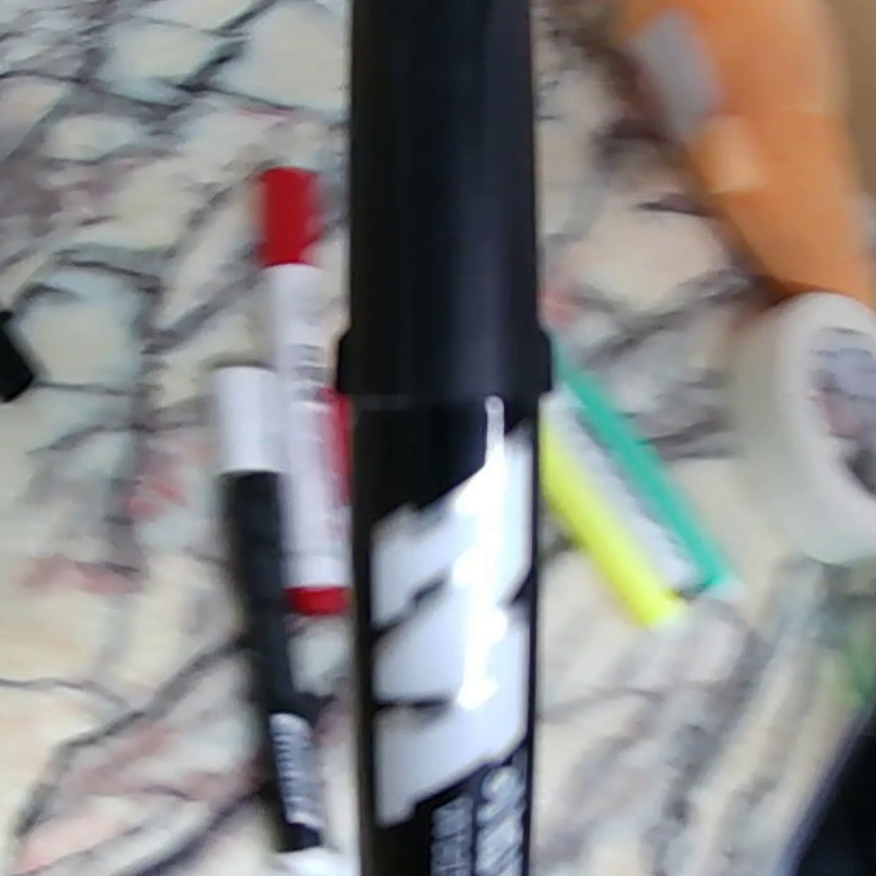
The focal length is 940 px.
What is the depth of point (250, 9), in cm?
30.6
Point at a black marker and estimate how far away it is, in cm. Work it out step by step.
Pixel: (246, 392)
Opposite edges: (243, 366), (292, 850)
Apparent size = √((292 - 243)² + (850 - 366)²) = 486 px
Real size ≈ 13.6 cm
Depth = focal length × real size / apparent size = 940 × 13.6 / 486 = 26.3 cm
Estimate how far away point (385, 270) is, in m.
0.064
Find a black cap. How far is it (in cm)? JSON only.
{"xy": [445, 322], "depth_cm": 6.3}
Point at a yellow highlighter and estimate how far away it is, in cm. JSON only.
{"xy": [570, 492], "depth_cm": 31.1}
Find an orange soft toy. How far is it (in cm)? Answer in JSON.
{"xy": [726, 28], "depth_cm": 33.3}
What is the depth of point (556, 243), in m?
0.348
